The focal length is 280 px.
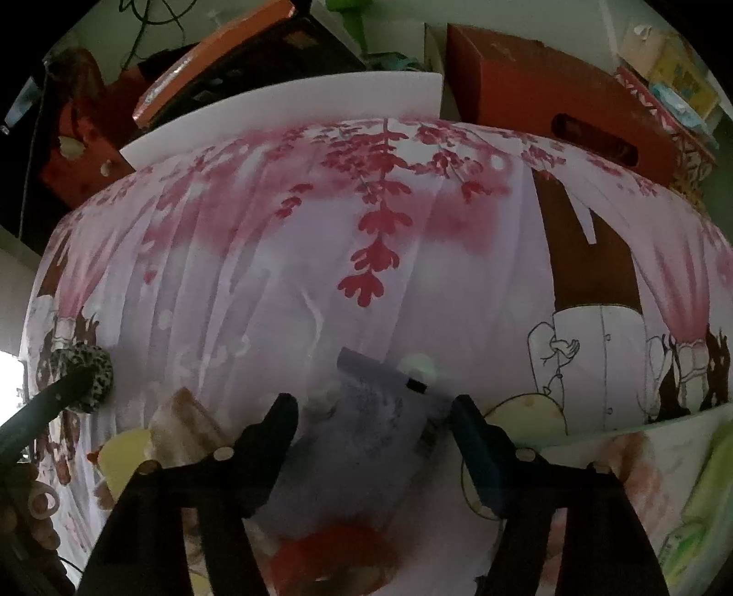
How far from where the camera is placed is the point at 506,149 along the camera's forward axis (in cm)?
17.4

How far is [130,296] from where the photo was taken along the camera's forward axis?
0.529 ft

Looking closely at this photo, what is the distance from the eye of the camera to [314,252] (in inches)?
6.14

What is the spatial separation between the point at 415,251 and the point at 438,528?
14.4cm

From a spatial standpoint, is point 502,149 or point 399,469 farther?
point 502,149

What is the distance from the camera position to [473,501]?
0.357 ft

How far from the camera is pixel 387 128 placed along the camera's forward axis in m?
0.189

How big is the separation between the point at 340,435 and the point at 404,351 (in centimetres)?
5.0

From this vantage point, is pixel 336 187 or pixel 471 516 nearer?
pixel 471 516

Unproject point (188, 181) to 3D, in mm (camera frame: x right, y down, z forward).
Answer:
(-168, -130, 194)

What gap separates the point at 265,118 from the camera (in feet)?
0.682

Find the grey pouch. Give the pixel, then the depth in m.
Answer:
(367,436), 0.122 m

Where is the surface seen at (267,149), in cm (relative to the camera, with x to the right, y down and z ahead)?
(-8.8, -14.7, 19.5)

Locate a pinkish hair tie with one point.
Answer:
(56, 490)

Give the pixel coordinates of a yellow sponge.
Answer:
(122,454)

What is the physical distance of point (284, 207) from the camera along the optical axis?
16.9cm

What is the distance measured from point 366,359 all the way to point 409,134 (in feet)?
0.574

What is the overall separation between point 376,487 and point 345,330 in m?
0.078

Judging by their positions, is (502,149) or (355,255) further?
(502,149)

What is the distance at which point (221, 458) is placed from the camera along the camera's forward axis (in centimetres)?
7.1
